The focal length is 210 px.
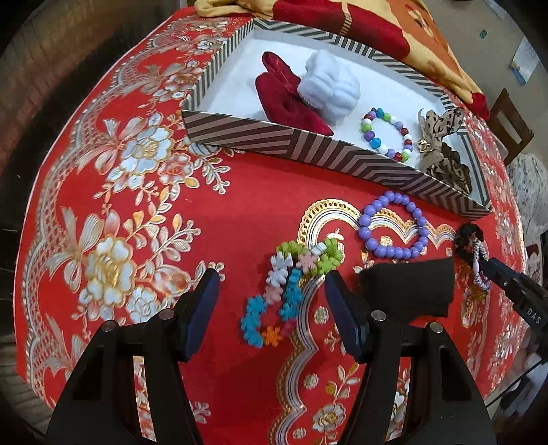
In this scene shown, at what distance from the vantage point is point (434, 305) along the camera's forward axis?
0.112 meters

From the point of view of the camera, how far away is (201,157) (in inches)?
5.95

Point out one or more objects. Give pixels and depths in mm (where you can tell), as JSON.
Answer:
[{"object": "red embroidered tablecloth", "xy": [239, 191], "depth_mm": 147}, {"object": "purple bead bracelet", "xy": [393, 227]}, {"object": "striped box", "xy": [308, 140], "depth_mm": 129}]

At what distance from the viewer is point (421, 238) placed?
0.489 feet

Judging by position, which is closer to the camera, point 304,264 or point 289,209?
point 304,264

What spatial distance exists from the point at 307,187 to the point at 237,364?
13.4 cm

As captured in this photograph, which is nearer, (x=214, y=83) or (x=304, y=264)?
(x=304, y=264)

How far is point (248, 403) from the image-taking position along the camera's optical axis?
10.5 centimetres

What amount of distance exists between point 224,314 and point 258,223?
64 mm

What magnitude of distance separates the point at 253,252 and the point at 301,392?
0.349 feet

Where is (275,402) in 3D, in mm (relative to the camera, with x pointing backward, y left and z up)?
(-107, -3, -122)

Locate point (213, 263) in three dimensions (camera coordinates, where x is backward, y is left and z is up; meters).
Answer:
(-0.131, 0.037, -0.025)

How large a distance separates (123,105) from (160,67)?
0.076 metres

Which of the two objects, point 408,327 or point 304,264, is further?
point 304,264

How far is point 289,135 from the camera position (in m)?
0.128

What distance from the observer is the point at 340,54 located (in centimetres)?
22.1

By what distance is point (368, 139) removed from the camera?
17.3cm

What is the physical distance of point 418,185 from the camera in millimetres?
144
